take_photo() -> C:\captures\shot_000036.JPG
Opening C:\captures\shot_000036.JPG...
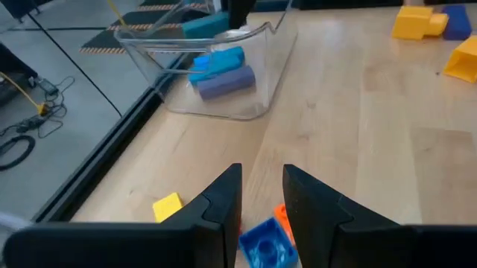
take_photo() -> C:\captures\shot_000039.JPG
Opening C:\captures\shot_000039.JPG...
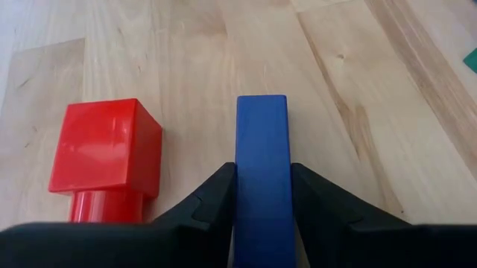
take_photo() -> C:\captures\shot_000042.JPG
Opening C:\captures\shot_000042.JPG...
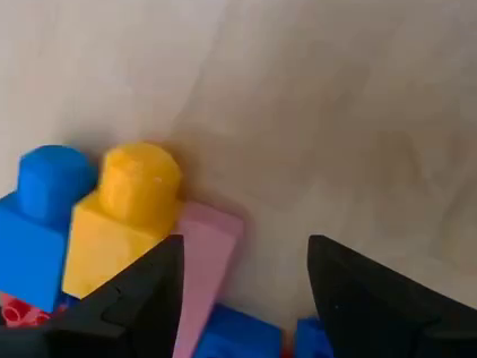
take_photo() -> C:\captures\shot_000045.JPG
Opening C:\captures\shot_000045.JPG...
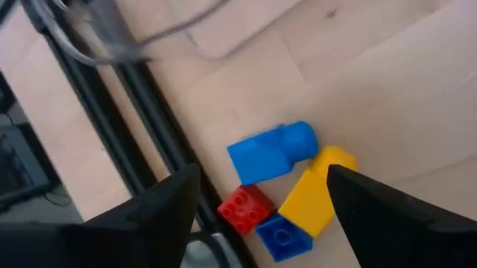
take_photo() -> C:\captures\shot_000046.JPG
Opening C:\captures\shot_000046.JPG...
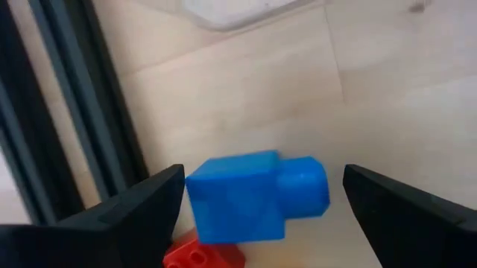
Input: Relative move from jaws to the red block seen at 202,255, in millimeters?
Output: The arm brings its fingertips to the red block seen at 202,255 by translating the gripper 29 mm left, 41 mm down and 5 mm back.
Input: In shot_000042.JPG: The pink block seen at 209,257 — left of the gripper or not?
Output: yes
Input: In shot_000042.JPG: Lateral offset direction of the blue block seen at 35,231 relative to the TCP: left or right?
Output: Compared with the jaws, the blue block seen at 35,231 is off to the left.
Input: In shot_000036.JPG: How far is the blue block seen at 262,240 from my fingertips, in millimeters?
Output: The separation between the fingertips and the blue block seen at 262,240 measures 83 mm.
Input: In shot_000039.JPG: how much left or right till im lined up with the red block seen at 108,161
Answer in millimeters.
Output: The left-right offset of the red block seen at 108,161 with respect to the end effector is 61 mm left.
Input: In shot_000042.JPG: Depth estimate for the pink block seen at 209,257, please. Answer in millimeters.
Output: The pink block seen at 209,257 sits 134 mm from the camera.
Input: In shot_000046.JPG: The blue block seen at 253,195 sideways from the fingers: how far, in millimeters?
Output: The lateral shift required before the jaws line up with the blue block seen at 253,195 is 5 mm left.
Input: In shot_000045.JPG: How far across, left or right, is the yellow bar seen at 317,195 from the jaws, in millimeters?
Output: Seen from the wrist camera, the yellow bar seen at 317,195 is offset from the fingertips by 41 mm right.
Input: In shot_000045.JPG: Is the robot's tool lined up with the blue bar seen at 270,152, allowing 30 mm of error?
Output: yes
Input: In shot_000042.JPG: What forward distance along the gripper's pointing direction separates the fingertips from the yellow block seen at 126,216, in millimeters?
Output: The yellow block seen at 126,216 lies ahead of the gripper tips, along the gripper axis, by 14 mm.
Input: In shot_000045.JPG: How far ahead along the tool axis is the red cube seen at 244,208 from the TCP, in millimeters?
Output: The axial distance from the jaws to the red cube seen at 244,208 is 63 mm.
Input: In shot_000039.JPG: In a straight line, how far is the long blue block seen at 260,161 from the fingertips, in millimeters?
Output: From the end effector fingertips to the long blue block seen at 260,161 it is 12 mm.
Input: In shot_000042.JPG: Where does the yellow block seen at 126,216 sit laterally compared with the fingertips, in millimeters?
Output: For the fingers to line up with the yellow block seen at 126,216, the hand should shift 38 mm left.
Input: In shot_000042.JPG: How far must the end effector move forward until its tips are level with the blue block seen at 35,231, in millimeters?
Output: Ignoring sideways offset, the blue block seen at 35,231 is ahead of the fingertips along the gripper's axis by 18 mm.
